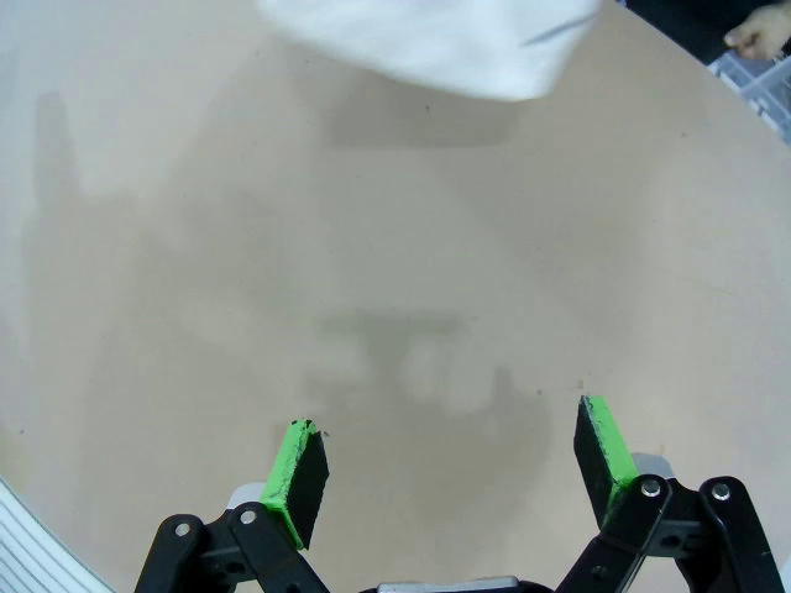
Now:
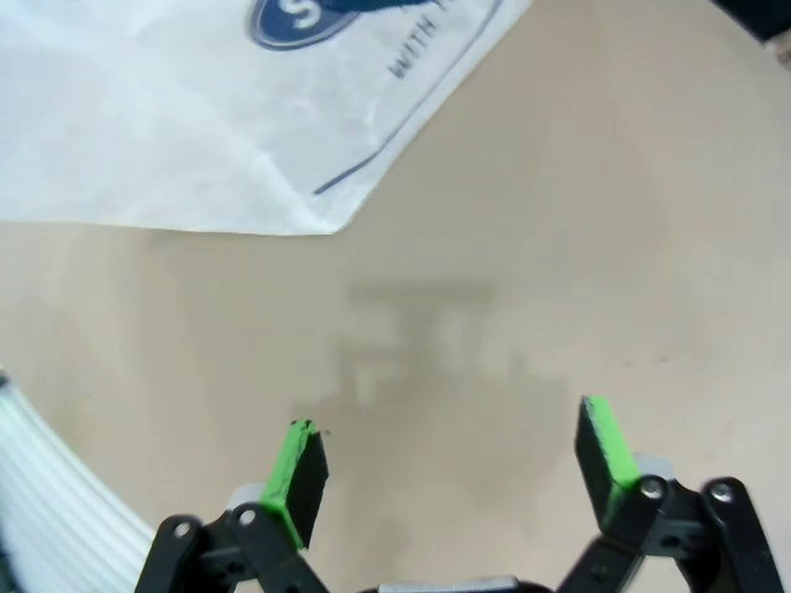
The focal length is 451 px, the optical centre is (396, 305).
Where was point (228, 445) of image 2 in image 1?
[143, 482]
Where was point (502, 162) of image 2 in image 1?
[402, 191]
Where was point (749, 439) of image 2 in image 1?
[689, 462]
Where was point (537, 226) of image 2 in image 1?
[439, 256]
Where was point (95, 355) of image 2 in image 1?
[22, 393]
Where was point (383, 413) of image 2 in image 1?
hidden
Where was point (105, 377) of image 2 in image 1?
[32, 415]
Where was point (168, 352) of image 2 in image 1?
[85, 391]
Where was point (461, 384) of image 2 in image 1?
[365, 421]
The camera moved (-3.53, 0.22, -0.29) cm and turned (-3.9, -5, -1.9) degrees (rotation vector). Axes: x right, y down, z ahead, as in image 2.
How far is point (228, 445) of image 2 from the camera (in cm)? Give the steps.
In image 1: (143, 482)
Lens distortion: too large to triangulate
Depth by eye ~ 25.8 cm
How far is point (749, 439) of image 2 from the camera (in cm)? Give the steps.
In image 1: (689, 462)
Lens distortion: too large to triangulate
Depth by eye ~ 24.6 cm
